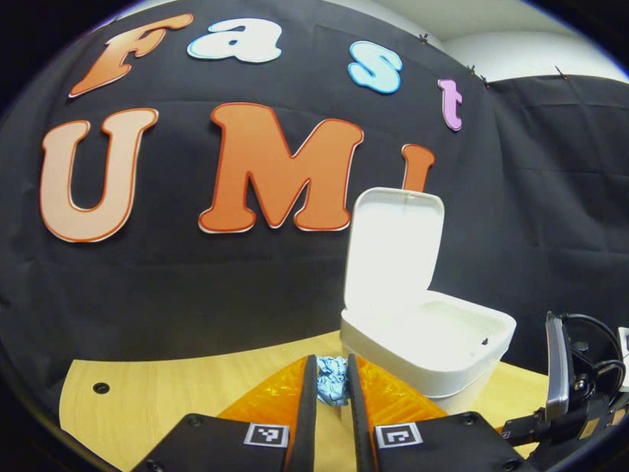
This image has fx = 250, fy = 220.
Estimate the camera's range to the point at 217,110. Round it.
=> approx. 41 centimeters
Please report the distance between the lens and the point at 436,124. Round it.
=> approx. 71 centimeters
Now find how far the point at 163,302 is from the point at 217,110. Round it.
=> approx. 46 centimeters
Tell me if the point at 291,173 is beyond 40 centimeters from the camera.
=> yes
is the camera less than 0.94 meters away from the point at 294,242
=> yes
